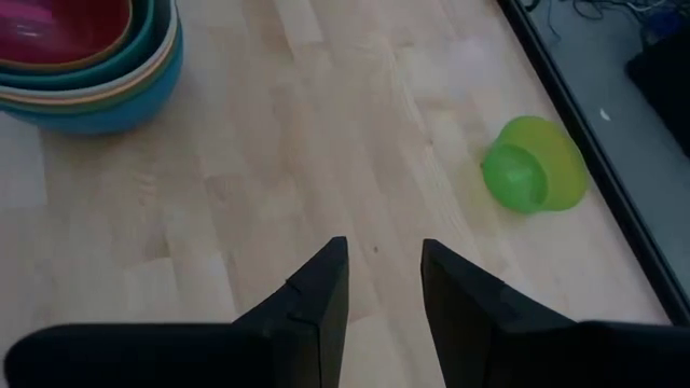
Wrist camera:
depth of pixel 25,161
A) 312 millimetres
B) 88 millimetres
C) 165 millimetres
A
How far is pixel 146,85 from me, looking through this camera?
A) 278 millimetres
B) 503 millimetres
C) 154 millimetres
A
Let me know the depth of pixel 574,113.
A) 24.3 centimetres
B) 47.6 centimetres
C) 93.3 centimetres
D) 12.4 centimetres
B
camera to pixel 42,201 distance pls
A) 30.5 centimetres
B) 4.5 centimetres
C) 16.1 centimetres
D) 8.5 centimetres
A
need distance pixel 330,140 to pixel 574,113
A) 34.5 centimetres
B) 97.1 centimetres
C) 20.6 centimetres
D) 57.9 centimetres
A
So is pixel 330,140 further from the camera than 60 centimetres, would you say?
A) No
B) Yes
A
